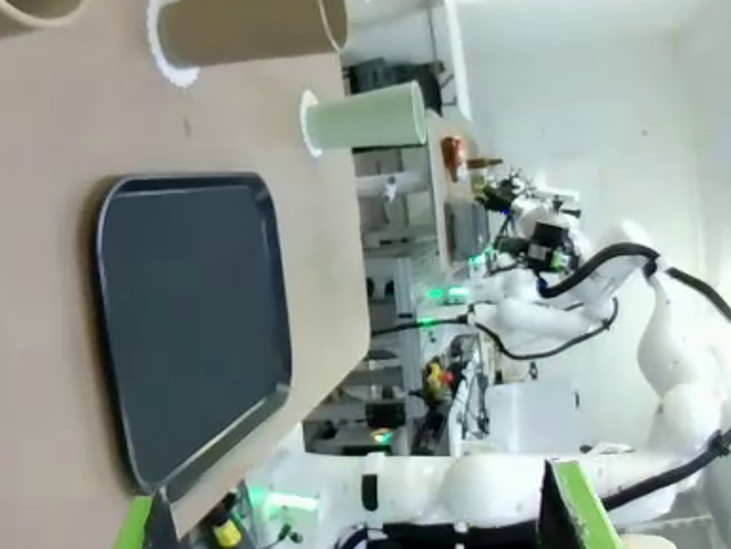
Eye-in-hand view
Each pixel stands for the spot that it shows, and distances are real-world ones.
(1) How distant is the spot at pixel (122, 430) from the spot at pixel (27, 457)? Roughly is fine.
Solution: about 93mm
(2) What's the as-the-crow-flies distance from the spot at pixel (19, 529) to the spot at pixel (618, 4)? Roughly is fine.
Solution: about 4635mm
(3) When you look at this picture and think about how far things are from the camera, which would you say is nearer, the spot at pixel (673, 487) or the spot at pixel (521, 8)?
Solution: the spot at pixel (673, 487)
(4) I want to know how far the spot at pixel (521, 8) is from the spot at pixel (192, 394). Roughly is fine.
Solution: about 4115mm
(5) Which one is more distant from the lens: the spot at pixel (618, 4) or the spot at pixel (122, 430)?
Solution: the spot at pixel (618, 4)
(6) Which one is closer to the lens, the spot at pixel (192, 394) or the spot at pixel (27, 457), in this image?
Solution: the spot at pixel (27, 457)
(7) Looking at this photo, what's the depth of the spot at pixel (19, 529)? Roughly is fine.
Solution: about 370mm
